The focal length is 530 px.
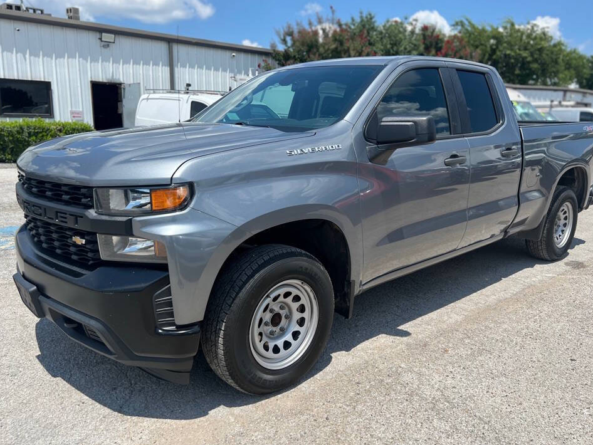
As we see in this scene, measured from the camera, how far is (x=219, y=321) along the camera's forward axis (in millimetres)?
2744

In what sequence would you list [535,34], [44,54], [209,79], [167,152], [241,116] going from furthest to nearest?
[535,34], [209,79], [44,54], [241,116], [167,152]

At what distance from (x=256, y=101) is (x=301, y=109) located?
55 centimetres

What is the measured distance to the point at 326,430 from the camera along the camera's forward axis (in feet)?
9.13

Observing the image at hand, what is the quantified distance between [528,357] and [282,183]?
2119 mm

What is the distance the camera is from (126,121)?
16.3 m

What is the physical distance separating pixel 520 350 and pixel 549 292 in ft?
4.72

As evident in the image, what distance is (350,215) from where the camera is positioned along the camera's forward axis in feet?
10.7

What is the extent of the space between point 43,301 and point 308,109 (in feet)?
6.85

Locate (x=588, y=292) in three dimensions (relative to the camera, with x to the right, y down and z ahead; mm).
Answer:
(2717, 649, 4926)

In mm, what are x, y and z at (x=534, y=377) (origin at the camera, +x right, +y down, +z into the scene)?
(1501, 979, 3350)

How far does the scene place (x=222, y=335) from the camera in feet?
9.02

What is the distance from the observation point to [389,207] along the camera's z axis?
3.53 m

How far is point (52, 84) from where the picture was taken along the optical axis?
1540 centimetres

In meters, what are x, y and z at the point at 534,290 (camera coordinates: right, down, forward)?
(2.23, 0.64, 4.97)

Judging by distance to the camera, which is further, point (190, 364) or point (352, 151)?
point (352, 151)

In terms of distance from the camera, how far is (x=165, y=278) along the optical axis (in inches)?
101

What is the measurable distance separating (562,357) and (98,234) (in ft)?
10.2

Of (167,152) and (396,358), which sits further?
(396,358)

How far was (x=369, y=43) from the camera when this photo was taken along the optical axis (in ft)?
82.1

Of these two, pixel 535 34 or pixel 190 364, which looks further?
pixel 535 34

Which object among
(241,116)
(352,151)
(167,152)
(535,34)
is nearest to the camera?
(167,152)

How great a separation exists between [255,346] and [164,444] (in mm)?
682
